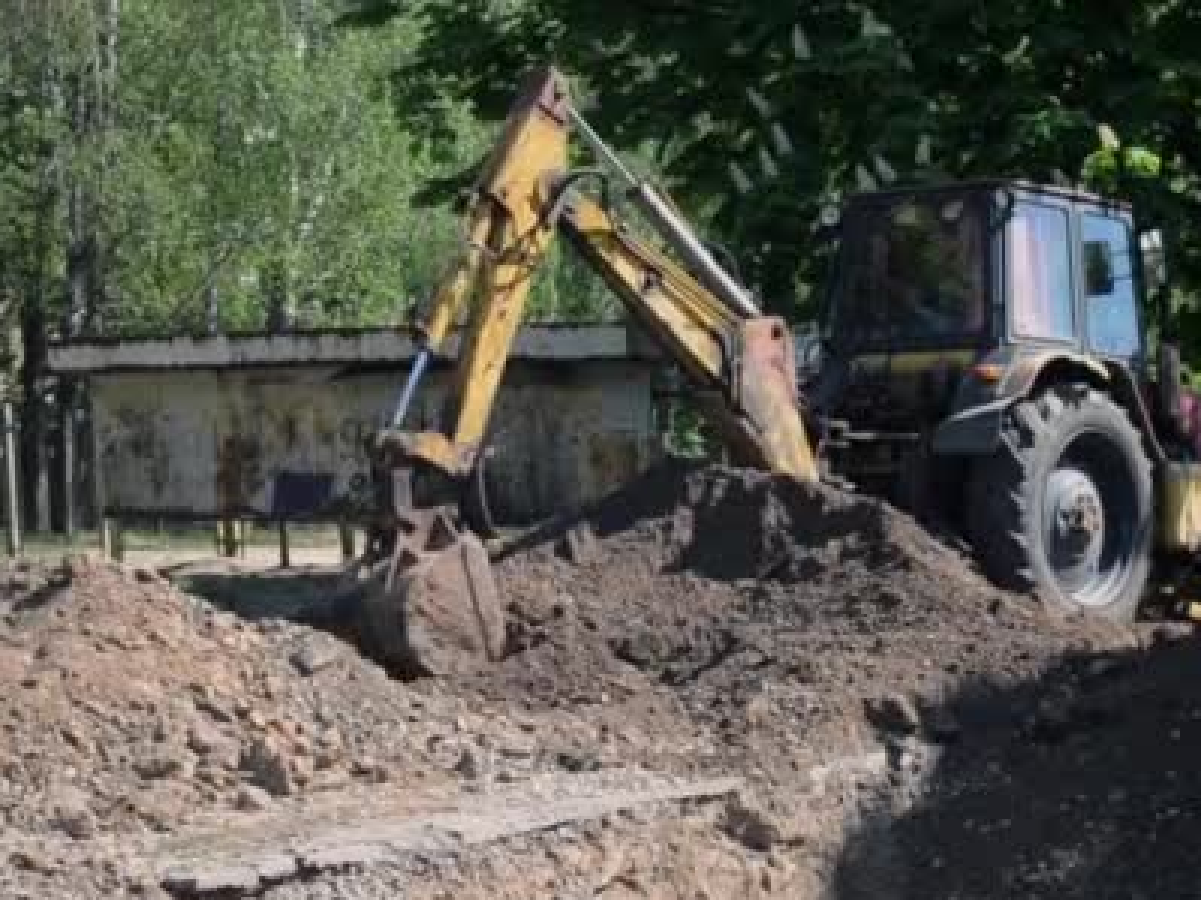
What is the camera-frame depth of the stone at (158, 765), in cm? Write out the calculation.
Opposite edges: (133, 765), (191, 765)
True size across the view ≈ 20.1 cm
Apparent size = 191 - 133 = 58 px
Focal length ≈ 2390 px
Depth = focal length · true size / apparent size = 2390 · 20.1 / 58 = 828.3 cm
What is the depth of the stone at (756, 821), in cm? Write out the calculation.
Opposite edges: (725, 806), (782, 843)
True size across the view ≈ 24.9 cm
Apparent size = √((782 - 725)² + (843 - 806)²) = 68 px
Depth = focal length · true size / apparent size = 2390 · 24.9 / 68 = 875.2 cm
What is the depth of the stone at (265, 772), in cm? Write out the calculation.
Opposite edges: (245, 753), (295, 789)
True size across the view ≈ 22.0 cm
Apparent size = √((295 - 245)² + (789 - 753)²) = 62 px
Depth = focal length · true size / apparent size = 2390 · 22.0 / 62 = 848.1 cm
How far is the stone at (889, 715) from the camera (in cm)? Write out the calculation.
Opposite edges: (864, 715), (919, 715)
True size across the view ≈ 22.3 cm
Apparent size = 919 - 864 = 55 px
Depth = focal length · true size / apparent size = 2390 · 22.3 / 55 = 969.0 cm
